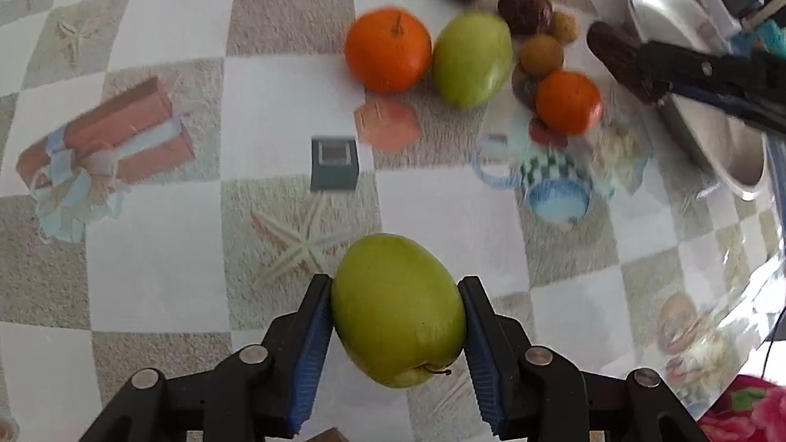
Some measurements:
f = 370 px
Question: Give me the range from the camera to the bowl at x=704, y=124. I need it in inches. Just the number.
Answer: 9.7

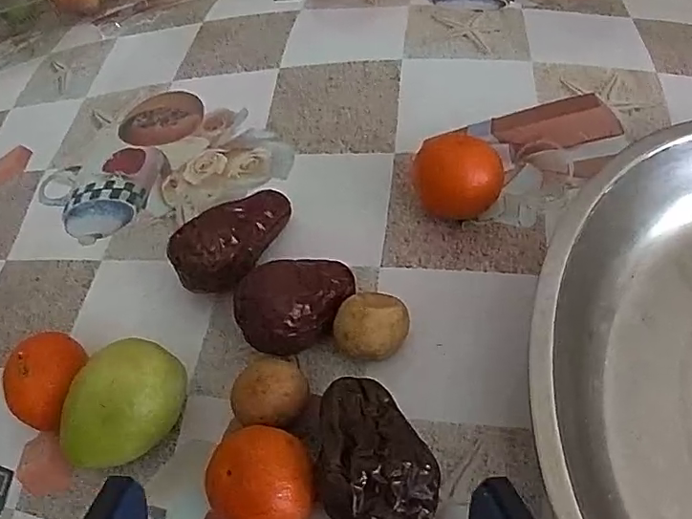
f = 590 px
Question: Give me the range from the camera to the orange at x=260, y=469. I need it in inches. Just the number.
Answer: 6.6

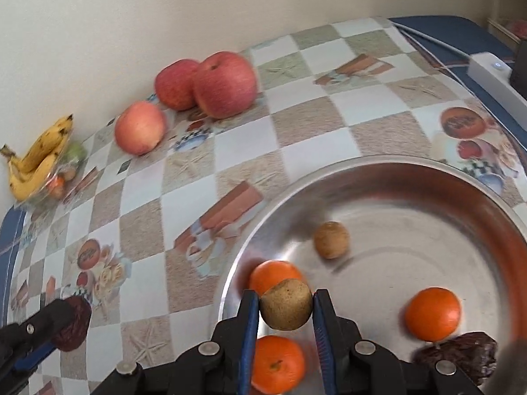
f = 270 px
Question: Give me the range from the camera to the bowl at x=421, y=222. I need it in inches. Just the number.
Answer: 7.2

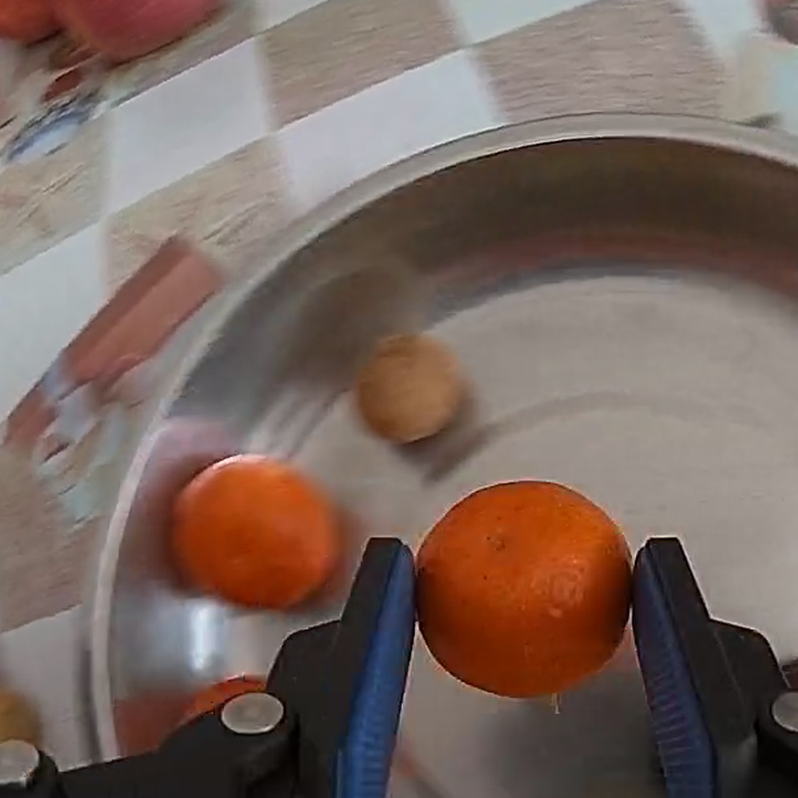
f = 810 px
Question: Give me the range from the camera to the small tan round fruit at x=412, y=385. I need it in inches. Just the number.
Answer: 7.1

